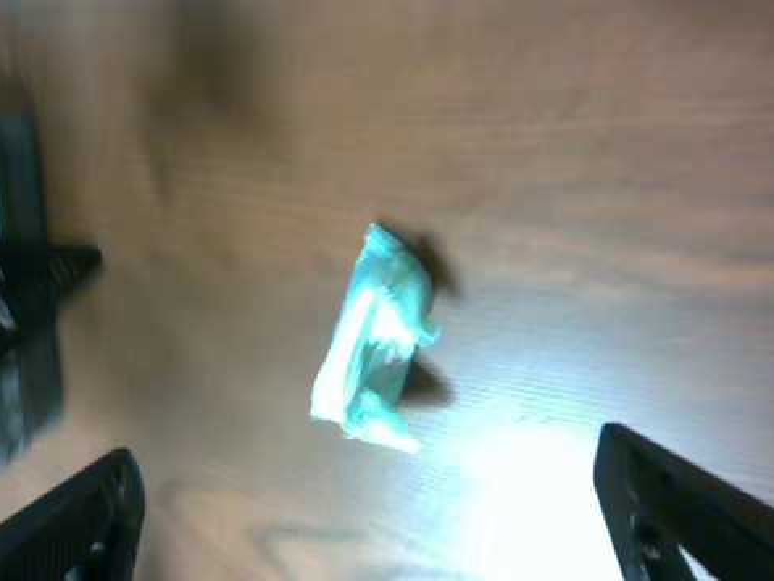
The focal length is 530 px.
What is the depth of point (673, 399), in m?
0.247
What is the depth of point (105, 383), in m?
0.487
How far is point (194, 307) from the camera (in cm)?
40.9
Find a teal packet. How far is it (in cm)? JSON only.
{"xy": [386, 328], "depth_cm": 28.2}
